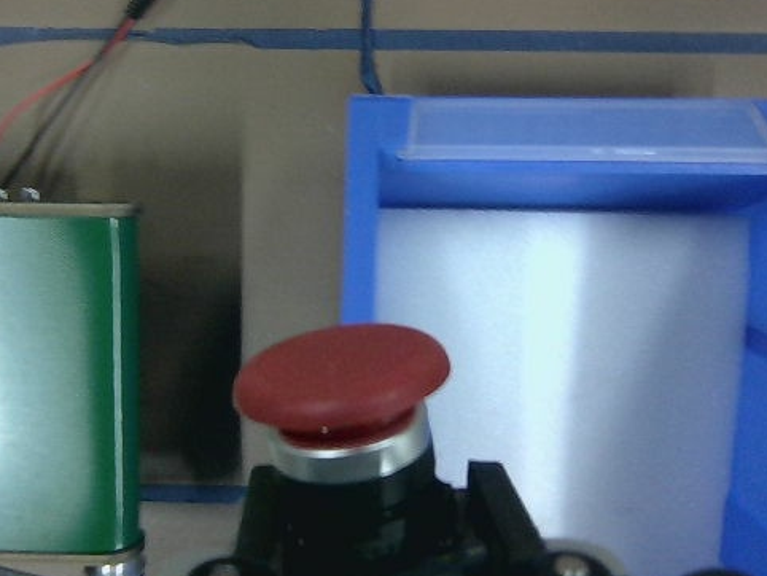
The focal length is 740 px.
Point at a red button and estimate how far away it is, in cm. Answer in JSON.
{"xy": [344, 382], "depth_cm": 13.9}
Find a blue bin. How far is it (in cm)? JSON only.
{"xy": [748, 159], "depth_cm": 29.8}
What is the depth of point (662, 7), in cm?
35.5
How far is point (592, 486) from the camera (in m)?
0.352
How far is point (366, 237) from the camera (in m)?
0.273
